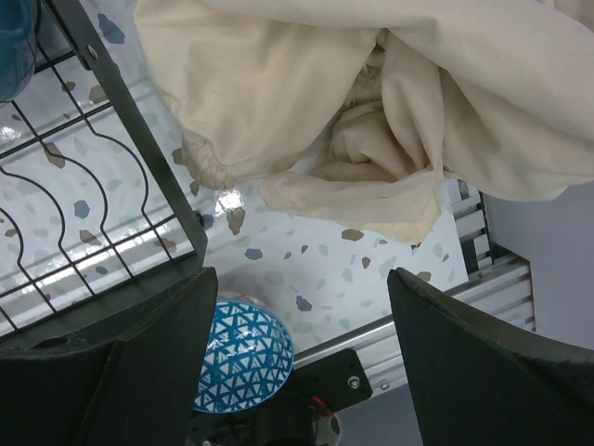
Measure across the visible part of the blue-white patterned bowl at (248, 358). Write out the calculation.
Physical size ≈ 9.6 cm
Edges: (237, 411), (260, 307)
Apparent size = sqrt((260 - 237)^2 + (411 - 307)^2) = 107 px
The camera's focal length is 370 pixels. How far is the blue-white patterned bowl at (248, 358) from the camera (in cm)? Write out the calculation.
Distance = focal length * physical size / apparent size = 370 * 9.6 / 107 = 33.2 cm
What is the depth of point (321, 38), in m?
0.205
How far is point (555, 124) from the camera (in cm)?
16.6
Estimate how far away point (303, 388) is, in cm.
39.1
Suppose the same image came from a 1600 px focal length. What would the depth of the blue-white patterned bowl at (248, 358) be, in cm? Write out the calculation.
Distance = focal length * physical size / apparent size = 1600 * 9.6 / 107 = 143.6 cm
